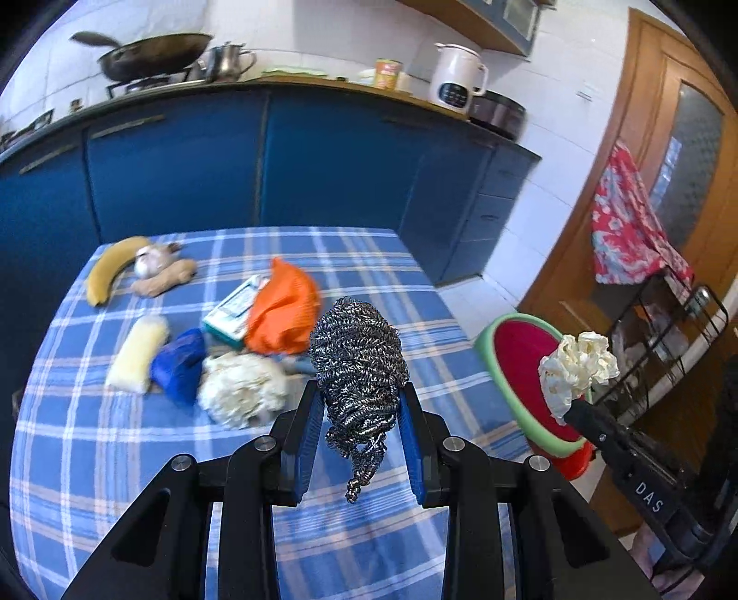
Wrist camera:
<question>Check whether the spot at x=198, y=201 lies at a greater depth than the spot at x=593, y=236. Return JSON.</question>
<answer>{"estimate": false}</answer>
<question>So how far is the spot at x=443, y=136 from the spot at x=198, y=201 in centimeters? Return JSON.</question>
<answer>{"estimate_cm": 70.6}</answer>
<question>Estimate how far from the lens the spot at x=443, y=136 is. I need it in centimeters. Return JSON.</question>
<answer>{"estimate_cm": 72.0}</answer>
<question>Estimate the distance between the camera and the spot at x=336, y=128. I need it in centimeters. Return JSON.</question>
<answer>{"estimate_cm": 55.4}</answer>
